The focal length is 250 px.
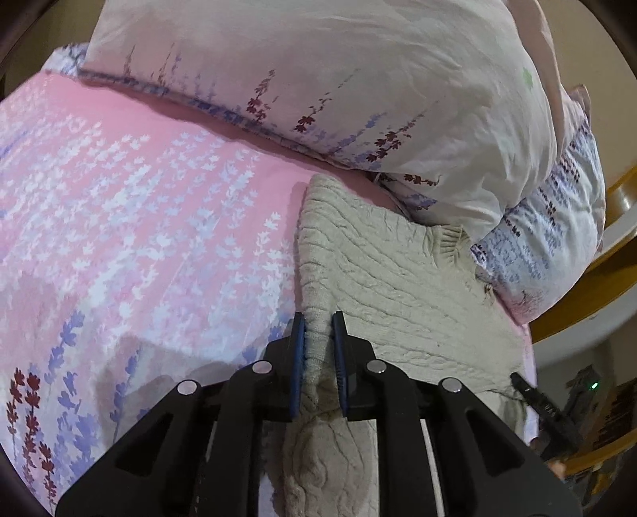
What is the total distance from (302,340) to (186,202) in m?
0.094

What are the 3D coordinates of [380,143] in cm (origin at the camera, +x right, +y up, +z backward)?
(4.9, 8.9, -17.0)

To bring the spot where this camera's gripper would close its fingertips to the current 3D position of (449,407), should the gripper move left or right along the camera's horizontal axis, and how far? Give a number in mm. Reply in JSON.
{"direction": "right", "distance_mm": 40}

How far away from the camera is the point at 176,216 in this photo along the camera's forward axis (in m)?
0.112

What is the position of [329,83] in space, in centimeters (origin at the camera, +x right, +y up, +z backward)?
(0.8, 11.0, -12.5)

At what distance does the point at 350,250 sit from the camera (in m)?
0.156

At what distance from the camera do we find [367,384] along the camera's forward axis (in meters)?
0.074

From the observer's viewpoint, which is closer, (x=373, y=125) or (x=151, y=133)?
(x=151, y=133)

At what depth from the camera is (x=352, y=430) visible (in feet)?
0.341

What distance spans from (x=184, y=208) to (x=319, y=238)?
0.078 metres

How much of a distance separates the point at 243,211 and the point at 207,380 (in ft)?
0.310

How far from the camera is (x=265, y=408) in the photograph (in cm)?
6.4

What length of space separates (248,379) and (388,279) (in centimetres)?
12.5

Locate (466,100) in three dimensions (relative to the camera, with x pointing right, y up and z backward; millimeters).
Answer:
(106, 112, -123)

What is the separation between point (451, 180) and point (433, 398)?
181 mm

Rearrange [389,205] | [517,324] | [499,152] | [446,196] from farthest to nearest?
[517,324] → [389,205] → [446,196] → [499,152]

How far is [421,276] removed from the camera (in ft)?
0.639

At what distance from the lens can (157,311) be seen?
0.088 m

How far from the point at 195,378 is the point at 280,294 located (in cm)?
6.2

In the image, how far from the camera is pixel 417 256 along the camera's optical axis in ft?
0.674

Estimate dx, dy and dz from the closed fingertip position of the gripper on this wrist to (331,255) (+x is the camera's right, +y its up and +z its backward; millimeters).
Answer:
(9, 37, -10)

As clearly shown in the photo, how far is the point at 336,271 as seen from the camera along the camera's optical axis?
0.141m

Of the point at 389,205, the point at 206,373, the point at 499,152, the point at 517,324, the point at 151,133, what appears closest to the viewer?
the point at 206,373

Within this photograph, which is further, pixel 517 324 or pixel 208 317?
pixel 517 324

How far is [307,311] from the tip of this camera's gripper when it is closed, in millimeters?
16

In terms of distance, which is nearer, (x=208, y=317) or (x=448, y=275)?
(x=208, y=317)

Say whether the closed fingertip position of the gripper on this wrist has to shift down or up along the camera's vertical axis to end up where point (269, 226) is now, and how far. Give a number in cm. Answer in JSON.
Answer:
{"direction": "up", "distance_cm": 5.5}
